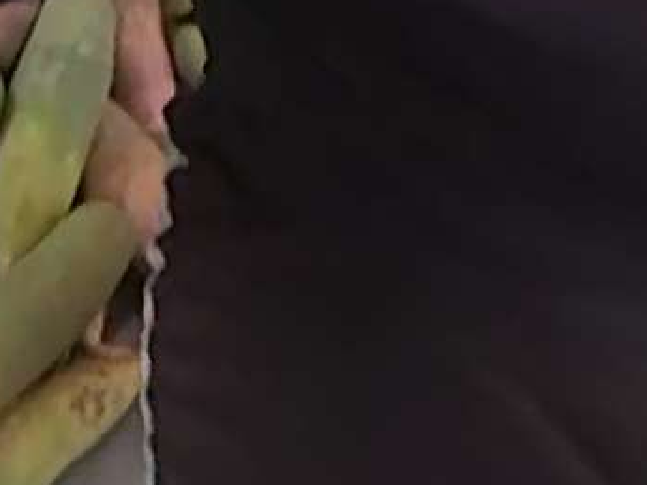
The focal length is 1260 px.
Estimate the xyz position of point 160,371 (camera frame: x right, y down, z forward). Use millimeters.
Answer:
(-53, 41, 410)

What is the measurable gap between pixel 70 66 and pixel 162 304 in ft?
1.165

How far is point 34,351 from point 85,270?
0.052 m

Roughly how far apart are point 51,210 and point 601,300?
1.559 feet

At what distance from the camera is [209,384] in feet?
1.238

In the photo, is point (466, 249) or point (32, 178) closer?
point (466, 249)

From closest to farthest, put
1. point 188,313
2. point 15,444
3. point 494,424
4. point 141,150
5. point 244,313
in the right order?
1. point 494,424
2. point 244,313
3. point 188,313
4. point 15,444
5. point 141,150

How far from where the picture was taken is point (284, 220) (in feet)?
1.224

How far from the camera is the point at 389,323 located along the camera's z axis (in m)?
0.341

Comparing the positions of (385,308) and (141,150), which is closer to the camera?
(385,308)

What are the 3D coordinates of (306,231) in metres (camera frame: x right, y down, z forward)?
(-0.005, -0.003, 0.364)

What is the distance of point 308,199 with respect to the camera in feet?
1.203

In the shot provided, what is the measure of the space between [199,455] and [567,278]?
0.378 ft

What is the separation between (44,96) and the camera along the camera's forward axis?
737 mm

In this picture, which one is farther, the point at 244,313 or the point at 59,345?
the point at 59,345

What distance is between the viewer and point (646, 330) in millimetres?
333

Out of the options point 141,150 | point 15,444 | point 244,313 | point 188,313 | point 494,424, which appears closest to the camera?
point 494,424

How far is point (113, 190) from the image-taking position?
77.9 cm

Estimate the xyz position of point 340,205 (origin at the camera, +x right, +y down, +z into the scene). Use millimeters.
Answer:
(5, -11, 359)

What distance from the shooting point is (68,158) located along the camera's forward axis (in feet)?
2.470

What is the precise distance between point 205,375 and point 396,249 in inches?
2.97

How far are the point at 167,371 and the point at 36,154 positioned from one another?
0.360 metres

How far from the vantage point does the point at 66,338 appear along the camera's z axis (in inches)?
27.33
